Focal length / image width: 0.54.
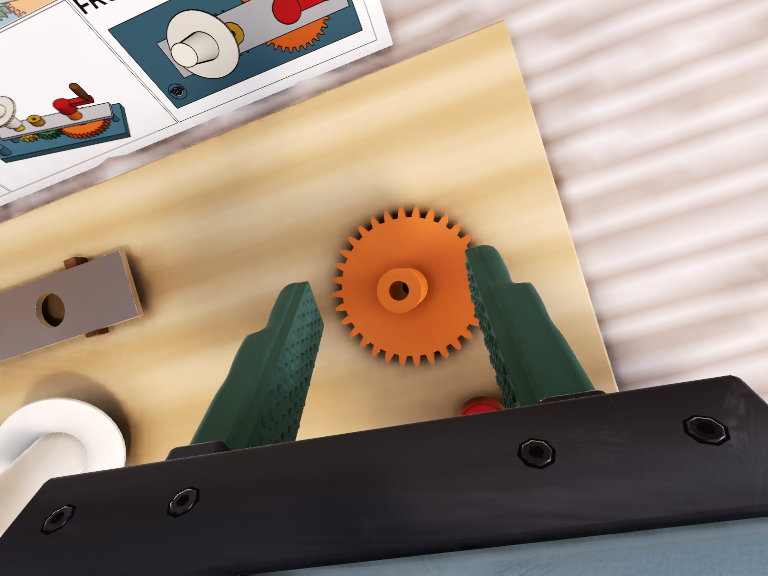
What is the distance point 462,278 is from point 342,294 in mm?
78

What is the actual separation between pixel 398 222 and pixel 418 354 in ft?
0.280

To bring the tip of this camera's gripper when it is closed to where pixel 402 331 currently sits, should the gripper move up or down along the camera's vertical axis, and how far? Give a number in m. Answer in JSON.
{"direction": "down", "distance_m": 0.028}

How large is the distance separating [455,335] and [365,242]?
8.3cm

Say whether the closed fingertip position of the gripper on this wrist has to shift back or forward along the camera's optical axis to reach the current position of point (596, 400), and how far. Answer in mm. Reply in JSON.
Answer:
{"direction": "back", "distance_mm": 92}

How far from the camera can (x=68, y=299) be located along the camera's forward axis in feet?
1.019

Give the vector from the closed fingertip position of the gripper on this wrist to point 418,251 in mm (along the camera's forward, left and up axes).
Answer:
(119, -19, 23)

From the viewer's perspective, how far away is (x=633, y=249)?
0.268 metres

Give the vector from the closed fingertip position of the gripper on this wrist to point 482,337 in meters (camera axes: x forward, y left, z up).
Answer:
(0.124, -0.061, -0.032)

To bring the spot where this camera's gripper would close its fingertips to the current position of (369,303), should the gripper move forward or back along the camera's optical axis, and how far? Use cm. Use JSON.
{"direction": "forward", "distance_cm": 12.6}

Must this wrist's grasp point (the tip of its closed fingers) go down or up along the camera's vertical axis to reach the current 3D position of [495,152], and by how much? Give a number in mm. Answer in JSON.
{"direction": "up", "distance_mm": 86}

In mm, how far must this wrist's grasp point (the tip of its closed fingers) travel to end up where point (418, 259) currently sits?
122

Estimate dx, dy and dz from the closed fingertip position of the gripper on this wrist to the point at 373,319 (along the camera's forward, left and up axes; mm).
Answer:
(126, 9, -20)

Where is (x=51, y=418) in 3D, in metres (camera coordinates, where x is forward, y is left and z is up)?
(0.295, 0.229, -0.090)

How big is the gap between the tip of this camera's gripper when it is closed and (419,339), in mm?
127

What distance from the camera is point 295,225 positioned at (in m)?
0.295

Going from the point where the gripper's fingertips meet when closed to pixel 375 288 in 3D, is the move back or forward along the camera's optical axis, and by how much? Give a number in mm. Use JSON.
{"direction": "forward", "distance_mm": 125}

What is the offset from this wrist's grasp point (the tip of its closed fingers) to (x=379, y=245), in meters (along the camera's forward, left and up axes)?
(0.123, 0.005, 0.028)

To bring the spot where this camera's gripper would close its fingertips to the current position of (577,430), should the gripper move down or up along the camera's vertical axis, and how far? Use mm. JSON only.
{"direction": "down", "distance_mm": 19}

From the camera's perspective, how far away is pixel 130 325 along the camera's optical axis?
322 mm
